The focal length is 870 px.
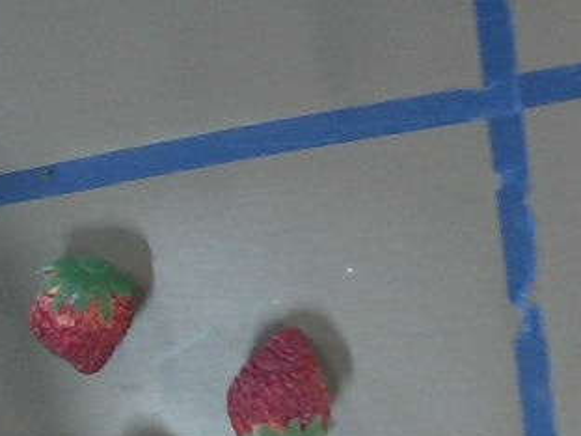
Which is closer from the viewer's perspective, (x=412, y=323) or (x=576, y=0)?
(x=576, y=0)

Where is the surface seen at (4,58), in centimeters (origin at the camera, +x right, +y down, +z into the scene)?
(-8.7, -4.9, 26.0)

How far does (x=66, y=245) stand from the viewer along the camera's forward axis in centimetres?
27.2

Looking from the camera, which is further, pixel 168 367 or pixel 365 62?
pixel 168 367

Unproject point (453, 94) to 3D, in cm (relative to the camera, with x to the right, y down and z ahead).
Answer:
(4.6, -3.5, 25.1)

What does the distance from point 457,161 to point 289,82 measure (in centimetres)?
5.4

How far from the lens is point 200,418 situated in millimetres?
281

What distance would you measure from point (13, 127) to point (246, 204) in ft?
0.250

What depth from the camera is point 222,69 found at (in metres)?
0.255

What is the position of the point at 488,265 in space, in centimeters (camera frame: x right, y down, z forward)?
(5.9, 1.4, 26.0)

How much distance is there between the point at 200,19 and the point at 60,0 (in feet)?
0.139

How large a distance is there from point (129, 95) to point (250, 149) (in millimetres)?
40

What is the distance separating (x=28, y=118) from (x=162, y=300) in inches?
2.78

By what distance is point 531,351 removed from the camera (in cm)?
26.5

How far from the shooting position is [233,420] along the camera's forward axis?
0.255 m

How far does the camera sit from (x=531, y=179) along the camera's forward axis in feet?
0.833

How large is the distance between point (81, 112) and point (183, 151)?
0.111 ft

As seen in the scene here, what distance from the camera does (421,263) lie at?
0.860ft

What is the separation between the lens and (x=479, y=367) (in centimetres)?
26.8

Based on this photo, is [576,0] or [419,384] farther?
[419,384]

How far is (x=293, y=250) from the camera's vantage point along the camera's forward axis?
0.265 m
